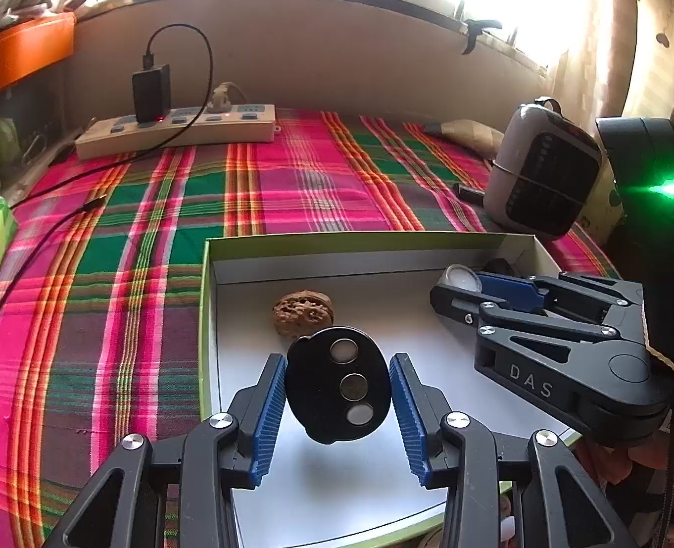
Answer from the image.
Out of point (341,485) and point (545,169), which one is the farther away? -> point (545,169)
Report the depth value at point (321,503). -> 0.100 metres
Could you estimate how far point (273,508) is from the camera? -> 0.095 metres
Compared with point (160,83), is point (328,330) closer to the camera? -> yes
